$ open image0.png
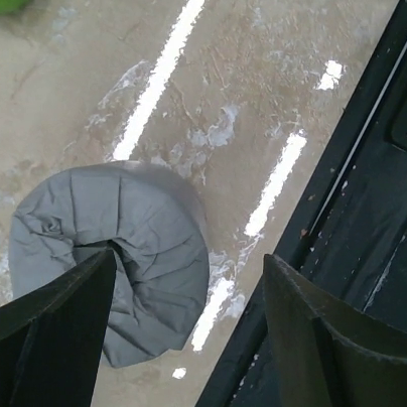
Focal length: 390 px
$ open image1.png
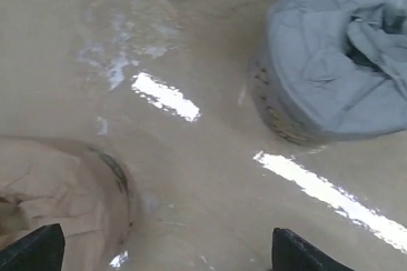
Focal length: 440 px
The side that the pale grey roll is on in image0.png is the left.
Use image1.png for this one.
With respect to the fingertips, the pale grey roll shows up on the right side of the frame.
